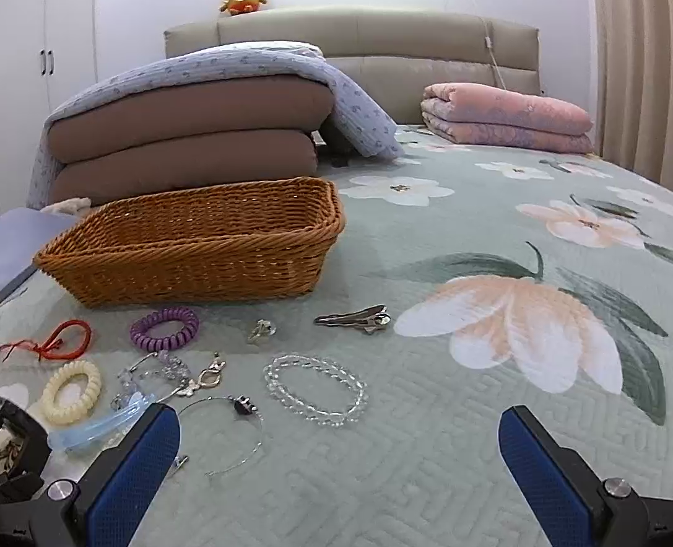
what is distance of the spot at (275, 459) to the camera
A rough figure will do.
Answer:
17 cm
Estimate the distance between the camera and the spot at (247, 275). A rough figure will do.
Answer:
29 cm
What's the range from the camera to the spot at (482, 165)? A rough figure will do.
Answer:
85 cm
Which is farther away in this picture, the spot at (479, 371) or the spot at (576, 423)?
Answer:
the spot at (479, 371)
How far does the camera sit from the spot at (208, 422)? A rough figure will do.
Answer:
20 cm
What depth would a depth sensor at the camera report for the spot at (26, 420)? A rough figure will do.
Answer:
15 cm
